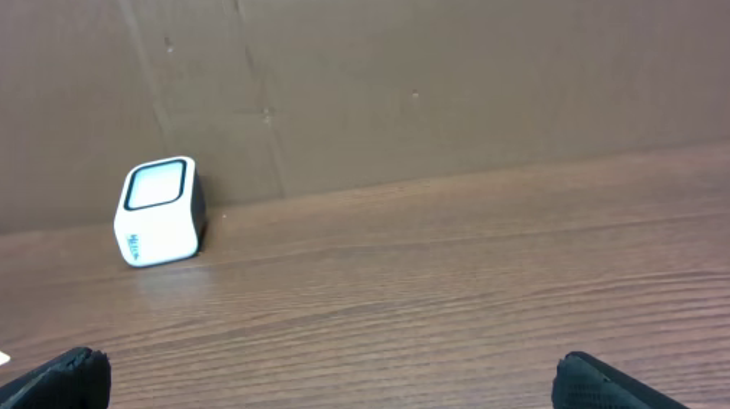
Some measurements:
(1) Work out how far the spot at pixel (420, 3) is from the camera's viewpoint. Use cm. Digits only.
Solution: 54.2
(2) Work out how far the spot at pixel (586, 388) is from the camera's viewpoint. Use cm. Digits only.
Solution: 8.6
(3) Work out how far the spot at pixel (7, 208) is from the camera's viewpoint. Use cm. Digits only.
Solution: 68.1
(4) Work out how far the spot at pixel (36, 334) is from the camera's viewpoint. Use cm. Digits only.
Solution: 43.7
